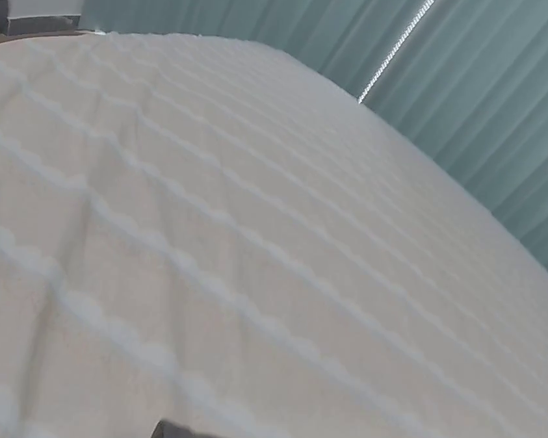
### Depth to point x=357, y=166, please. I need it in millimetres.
628mm

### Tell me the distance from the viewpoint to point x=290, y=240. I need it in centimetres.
34.1cm

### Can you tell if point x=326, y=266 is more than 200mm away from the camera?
Yep

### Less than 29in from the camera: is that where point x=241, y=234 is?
Yep

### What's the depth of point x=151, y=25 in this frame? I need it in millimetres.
1758mm

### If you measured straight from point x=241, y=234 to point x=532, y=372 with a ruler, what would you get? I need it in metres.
0.525m

